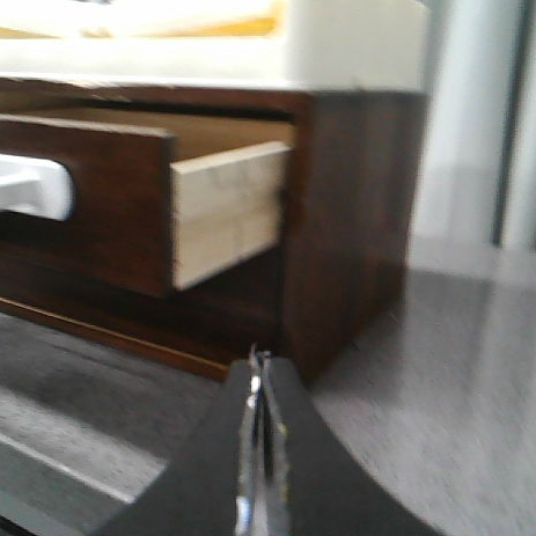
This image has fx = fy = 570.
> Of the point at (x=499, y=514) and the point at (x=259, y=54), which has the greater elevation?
The point at (x=259, y=54)
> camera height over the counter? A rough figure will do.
21 centimetres
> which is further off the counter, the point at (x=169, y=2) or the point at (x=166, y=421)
The point at (x=169, y=2)
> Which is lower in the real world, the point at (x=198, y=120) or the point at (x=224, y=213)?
The point at (x=224, y=213)
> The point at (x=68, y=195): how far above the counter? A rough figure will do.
16 centimetres
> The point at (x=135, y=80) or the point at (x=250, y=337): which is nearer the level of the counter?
The point at (x=250, y=337)
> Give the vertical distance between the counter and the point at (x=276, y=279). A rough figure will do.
9 centimetres
